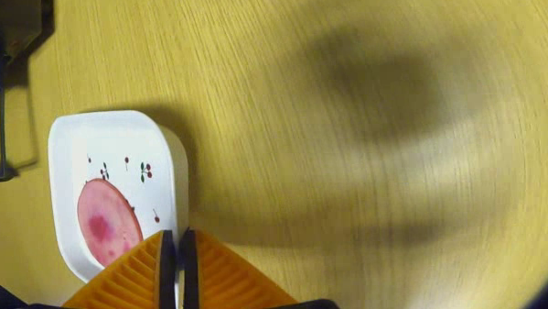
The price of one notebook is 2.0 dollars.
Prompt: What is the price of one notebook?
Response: One notebook costs 2.0 dollars.

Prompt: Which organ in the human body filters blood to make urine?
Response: The kidney.

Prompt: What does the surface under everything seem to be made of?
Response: It seems to be made of light-coloured wood or a wood-look material.

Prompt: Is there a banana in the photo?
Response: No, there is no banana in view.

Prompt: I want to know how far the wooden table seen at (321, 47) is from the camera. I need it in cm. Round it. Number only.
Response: 15

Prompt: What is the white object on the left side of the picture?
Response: It is a white dish with rounded corners and small cherry-like designs inside.

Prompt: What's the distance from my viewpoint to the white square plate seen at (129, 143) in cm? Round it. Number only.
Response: 17

